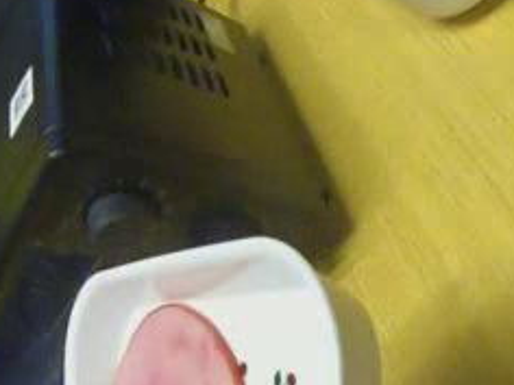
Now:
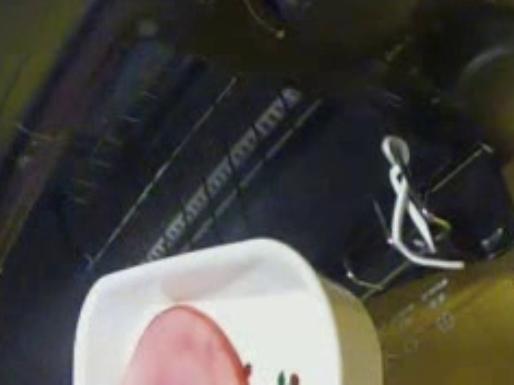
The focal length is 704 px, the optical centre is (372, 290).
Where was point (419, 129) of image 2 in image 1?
hidden
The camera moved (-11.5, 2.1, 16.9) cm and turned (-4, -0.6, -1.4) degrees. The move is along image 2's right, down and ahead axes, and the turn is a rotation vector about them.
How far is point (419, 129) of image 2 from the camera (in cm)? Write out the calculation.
In image 1: hidden, so can't triangulate
Estimated depth ~ 22.4 cm
